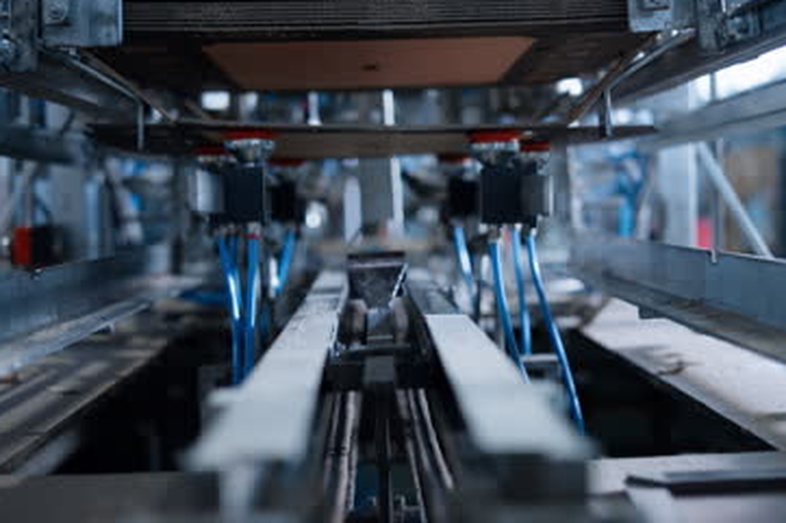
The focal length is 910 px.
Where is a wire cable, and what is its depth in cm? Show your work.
Location: (554, 335)
Edge pixels: (528, 235), (582, 432)
Span in pixels = √((582 − 528)² + (432 − 235)²) = 204 px
Real span ≈ 30.2 cm
Depth = focal length × real span ÷ span in pixels = 910 × 30.2 ÷ 204 = 134.7 cm
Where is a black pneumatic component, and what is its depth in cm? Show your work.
Location: (502, 196)
Edge pixels: (500, 166), (502, 224)
Span in pixels = √((502 − 500)² + (224 − 166)²) = 58 px
Real span ≈ 8.9 cm
Depth = focal length × real span ÷ span in pixels = 910 × 8.9 ÷ 58 = 139.6 cm
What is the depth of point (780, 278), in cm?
105.4
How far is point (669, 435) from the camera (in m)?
1.96
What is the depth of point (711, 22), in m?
1.11
